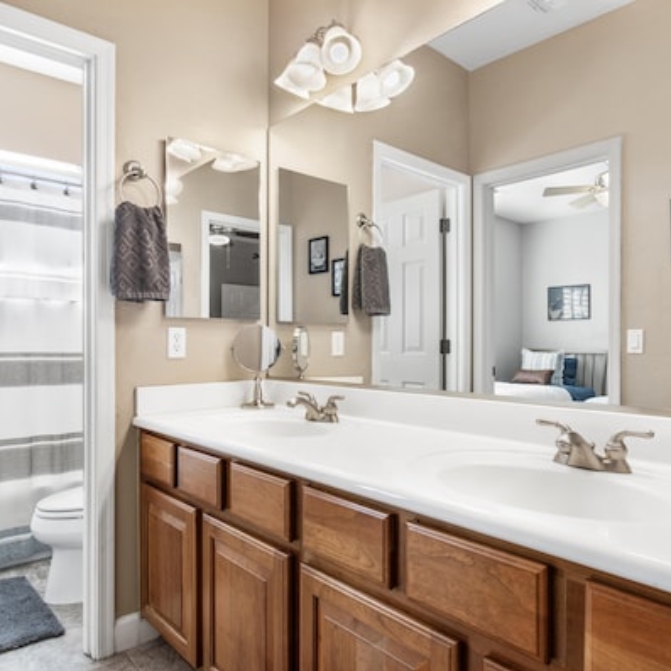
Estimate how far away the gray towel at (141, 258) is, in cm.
178.7
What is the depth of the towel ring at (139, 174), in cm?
185.3
